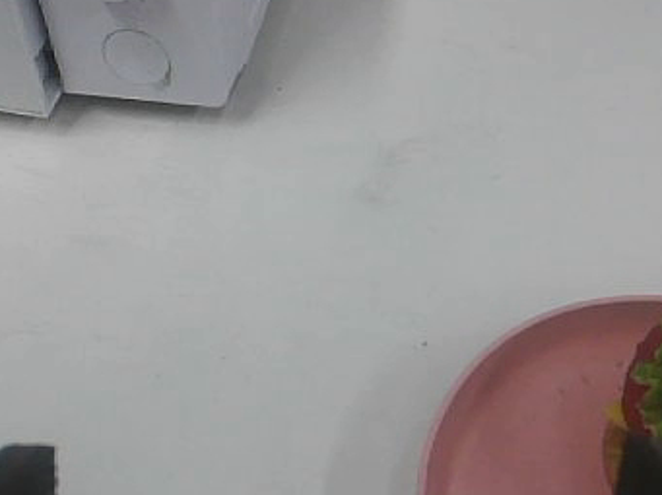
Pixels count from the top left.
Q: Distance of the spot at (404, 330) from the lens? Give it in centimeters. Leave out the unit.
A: 44.9
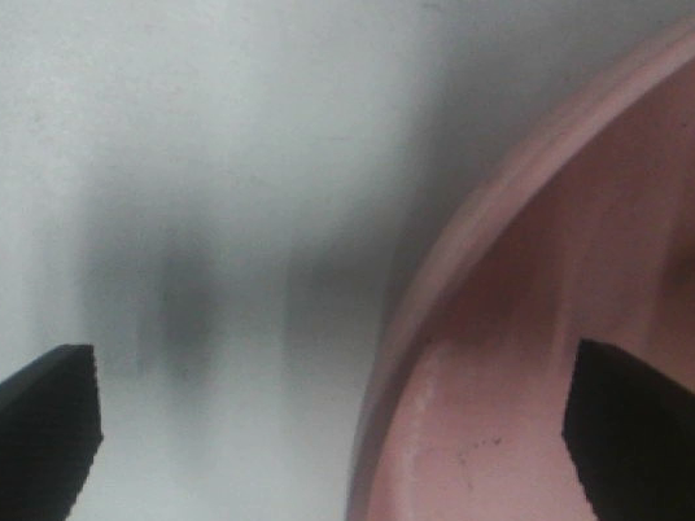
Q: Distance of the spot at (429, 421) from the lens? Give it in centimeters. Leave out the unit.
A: 14.0
